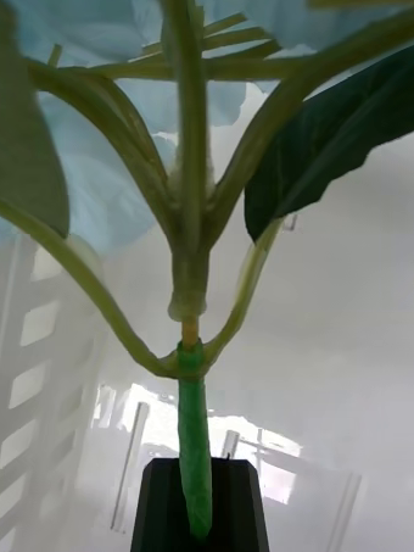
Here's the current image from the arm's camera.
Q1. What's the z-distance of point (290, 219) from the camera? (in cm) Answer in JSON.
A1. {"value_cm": 21.7}

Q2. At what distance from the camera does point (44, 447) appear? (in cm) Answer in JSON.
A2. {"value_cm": 21.6}

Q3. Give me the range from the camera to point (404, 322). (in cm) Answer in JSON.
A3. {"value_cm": 21.6}

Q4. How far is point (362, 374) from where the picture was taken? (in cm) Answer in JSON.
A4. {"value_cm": 22.4}

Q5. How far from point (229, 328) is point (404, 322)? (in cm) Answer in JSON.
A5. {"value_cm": 7.9}

